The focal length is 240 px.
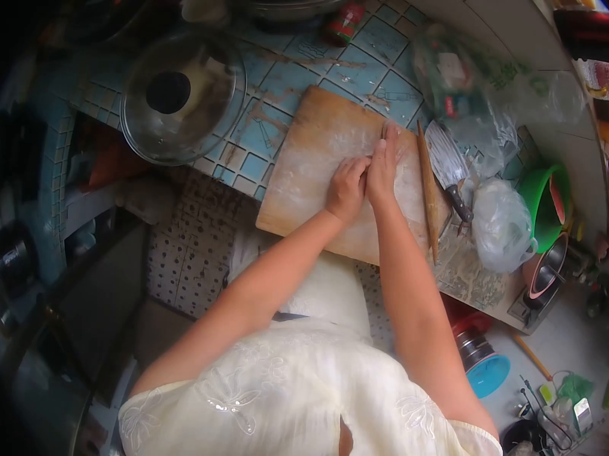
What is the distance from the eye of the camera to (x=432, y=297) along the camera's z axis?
0.293 m

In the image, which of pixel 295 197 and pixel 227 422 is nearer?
pixel 227 422

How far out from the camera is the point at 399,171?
17.10 inches

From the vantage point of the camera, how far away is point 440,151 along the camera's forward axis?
1.383 ft

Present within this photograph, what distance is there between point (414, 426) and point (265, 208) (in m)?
0.425

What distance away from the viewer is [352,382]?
18.7 centimetres

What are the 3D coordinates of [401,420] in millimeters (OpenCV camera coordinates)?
(86, 184, 152)

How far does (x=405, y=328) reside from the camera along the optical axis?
0.934ft

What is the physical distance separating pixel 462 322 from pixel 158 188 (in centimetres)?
191.2

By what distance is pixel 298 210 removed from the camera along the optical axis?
17.99 inches

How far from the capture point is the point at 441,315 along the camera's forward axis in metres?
0.281

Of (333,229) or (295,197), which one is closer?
(333,229)

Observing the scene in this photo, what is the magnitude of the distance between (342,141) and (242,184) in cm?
21.5

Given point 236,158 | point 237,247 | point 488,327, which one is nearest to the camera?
point 236,158

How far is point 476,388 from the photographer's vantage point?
947 mm

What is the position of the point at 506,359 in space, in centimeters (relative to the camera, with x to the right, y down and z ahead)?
(130.9, 87.8, 92.1)

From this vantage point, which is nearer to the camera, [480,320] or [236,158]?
[236,158]

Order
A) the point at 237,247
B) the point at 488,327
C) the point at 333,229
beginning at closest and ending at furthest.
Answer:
the point at 333,229 → the point at 237,247 → the point at 488,327

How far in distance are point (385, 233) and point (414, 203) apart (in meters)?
0.162

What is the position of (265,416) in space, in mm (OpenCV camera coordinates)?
(-38, 155, 147)

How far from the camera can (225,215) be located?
1.272 meters

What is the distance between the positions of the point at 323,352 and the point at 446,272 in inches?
20.79

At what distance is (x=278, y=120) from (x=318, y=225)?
0.720 ft
